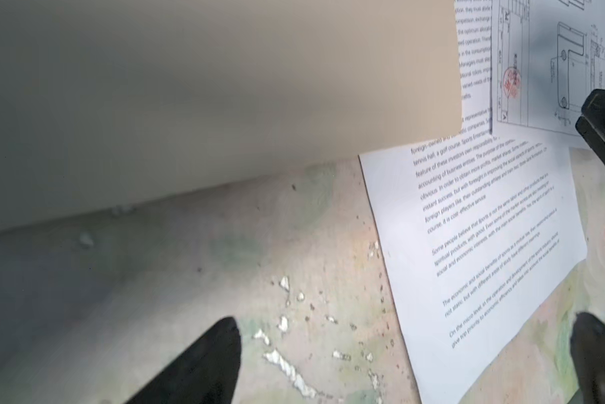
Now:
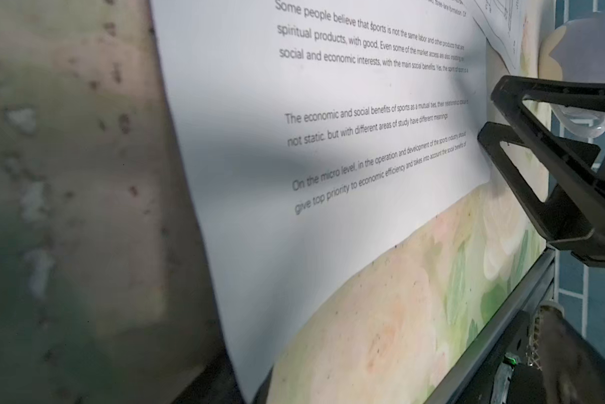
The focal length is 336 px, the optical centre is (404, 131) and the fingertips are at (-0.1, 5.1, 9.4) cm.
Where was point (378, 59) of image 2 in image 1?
[485, 236]
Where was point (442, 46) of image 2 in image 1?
[529, 188]
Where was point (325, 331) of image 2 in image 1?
[475, 401]
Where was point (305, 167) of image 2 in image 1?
[455, 322]
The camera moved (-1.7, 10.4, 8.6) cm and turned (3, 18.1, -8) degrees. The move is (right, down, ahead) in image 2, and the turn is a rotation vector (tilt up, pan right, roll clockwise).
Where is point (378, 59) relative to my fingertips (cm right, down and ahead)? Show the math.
Same point in image 1: (485, 236)
Lens distortion: small, but non-square pixels can throw off triangulation
Estimated depth ≈ 13.4 cm
Right of the camera ≈ -1.1 cm
Down from the camera ≈ -2.7 cm
From the fingertips = (right, down, depth) - fingertips = (-1.1, -2.7, 13.4) - (-0.1, 5.1, 9.4) = (-1.0, -7.8, 4.0) cm
Would the fingertips close on that exact spot? no
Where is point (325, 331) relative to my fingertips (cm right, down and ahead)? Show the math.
Same point in image 1: (475, 401)
Lens distortion: small, but non-square pixels can throw off triangulation
Estimated depth ≈ 11.5 cm
Right of the camera ≈ -2.7 cm
Down from the camera ≈ 6.3 cm
From the fingertips = (right, down, depth) - fingertips = (-2.7, 6.3, 11.5) - (-0.1, 5.1, 9.4) = (-2.6, 1.2, 2.1) cm
Would the fingertips close on that exact spot? no
